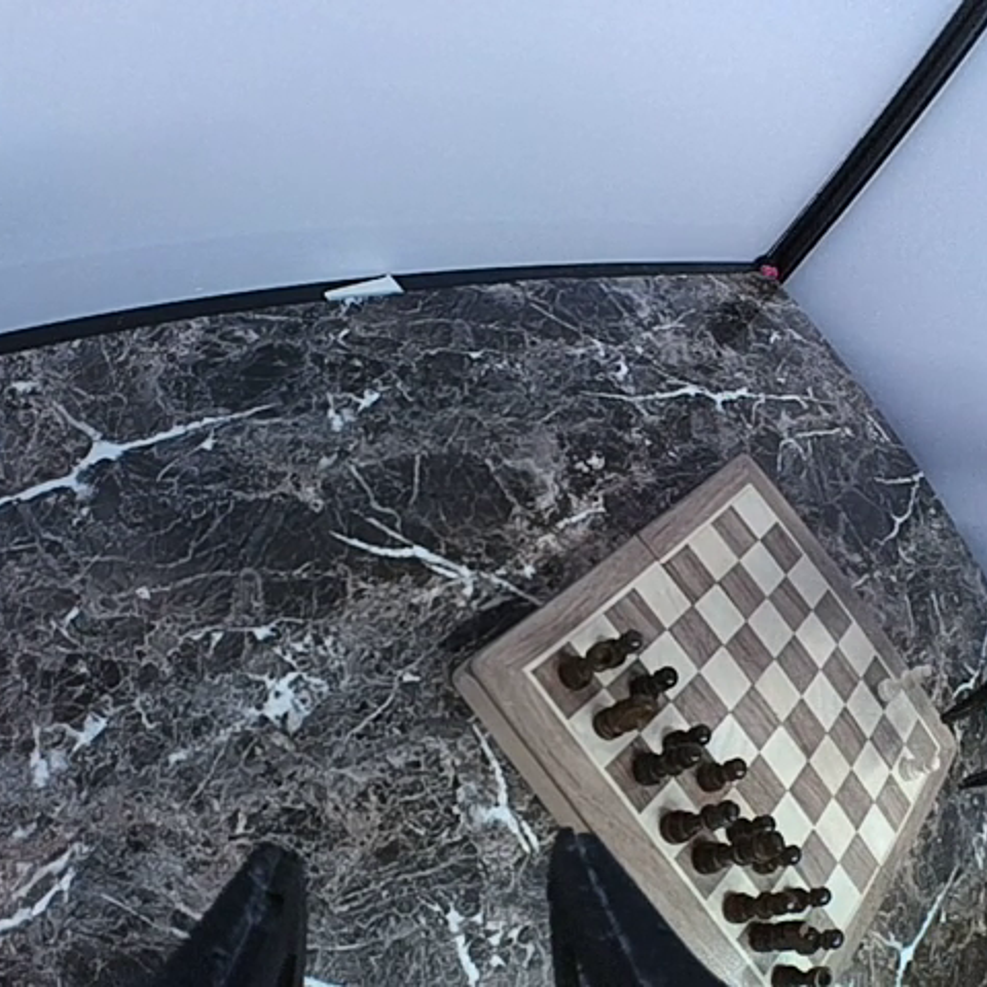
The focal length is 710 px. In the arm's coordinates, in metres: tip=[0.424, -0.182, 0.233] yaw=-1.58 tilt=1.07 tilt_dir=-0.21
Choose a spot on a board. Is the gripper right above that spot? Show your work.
Board: pixel (743, 605)
Where the gripper would land: (259, 905)
Error right in the image ≈ 0.275 m
Error up in the image ≈ 0.167 m
Image right, in the arm's axes = (cos(yaw), sin(yaw)) = (cos(-1.58), sin(-1.58)) = (-0.009, -1.000)
Image up, in the arm's axes = (-sin(yaw), cos(yaw)) = (1.000, -0.009)
Move = error right × image right + error up × image up = 0.275 × (-0.009, -1.000) + 0.167 × (1.000, -0.009) = (0.165, -0.277) m
Goal = tip + move = (0.424, -0.182) + (0.165, -0.277) = (0.589, -0.459) m
Distance to move = √(0.165² + (-0.277)²) = 0.322 m
Lined up (within 0.02 m)? 0.322 ≥ 0.02, so no
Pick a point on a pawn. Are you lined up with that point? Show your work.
Pawn: pixel (714, 776)
Where the gripper would land: (259, 905)
Error right in the image ≈ 0.220 m
Error up in the image ≈ 0.058 m
Image right, in the arm's axes = (cos(yaw), sin(yaw)) = (cos(-1.58), sin(-1.58)) = (-0.009, -1.000)
Image up, in the arm's axes = (-sin(yaw), cos(yaw)) = (1.000, -0.009)
Move = error right × image right + error up × image up = 0.220 × (-0.009, -1.000) + 0.058 × (1.000, -0.009) = (0.056, -0.221) m
Goal = tip + move = (0.424, -0.182) + (0.056, -0.221) = (0.480, -0.403) m
Distance to move = √(0.056² + (-0.221)²) = 0.228 m
Lined up (within 0.02 m)? 0.228 ≥ 0.02, so no
